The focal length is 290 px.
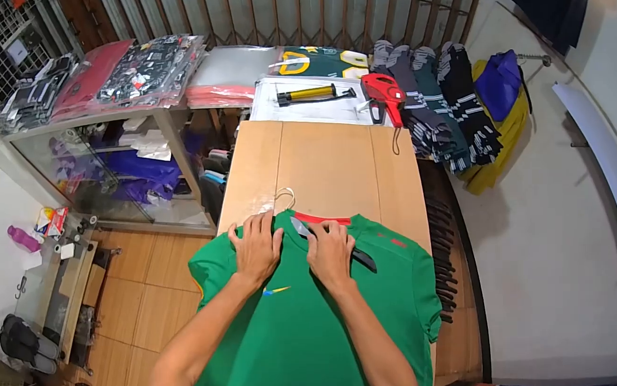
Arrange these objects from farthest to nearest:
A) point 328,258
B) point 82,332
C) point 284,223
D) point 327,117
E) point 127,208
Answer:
point 127,208
point 82,332
point 327,117
point 284,223
point 328,258

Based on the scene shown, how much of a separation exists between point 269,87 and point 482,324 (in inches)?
67.30

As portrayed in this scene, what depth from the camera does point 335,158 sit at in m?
0.76

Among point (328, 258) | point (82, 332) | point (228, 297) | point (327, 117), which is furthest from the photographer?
point (82, 332)

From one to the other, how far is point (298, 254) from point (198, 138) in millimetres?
949

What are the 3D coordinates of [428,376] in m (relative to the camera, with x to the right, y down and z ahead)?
(0.267, 0.362, 0.473)

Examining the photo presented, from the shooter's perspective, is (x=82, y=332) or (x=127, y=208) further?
(x=127, y=208)

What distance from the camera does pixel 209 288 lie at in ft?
1.88

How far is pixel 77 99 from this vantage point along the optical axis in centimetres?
72.6

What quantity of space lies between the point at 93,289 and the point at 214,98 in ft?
4.27

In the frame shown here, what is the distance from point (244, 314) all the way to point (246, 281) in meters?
0.08

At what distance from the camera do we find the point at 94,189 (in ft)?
5.25

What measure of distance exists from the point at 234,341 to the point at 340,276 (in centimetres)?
25.1

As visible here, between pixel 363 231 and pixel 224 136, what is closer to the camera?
pixel 363 231

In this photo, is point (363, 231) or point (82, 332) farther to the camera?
point (82, 332)

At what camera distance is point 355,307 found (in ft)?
1.59

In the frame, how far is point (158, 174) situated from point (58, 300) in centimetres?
108.5

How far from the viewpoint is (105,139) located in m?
1.07

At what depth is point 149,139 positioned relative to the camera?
0.94 meters

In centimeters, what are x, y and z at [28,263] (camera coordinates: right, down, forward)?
(-161.6, 38.0, 105.5)

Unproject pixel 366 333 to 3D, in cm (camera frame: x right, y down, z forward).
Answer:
(10.9, 23.7, 45.3)

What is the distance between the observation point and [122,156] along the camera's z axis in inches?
50.09

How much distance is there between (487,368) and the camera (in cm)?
126.5
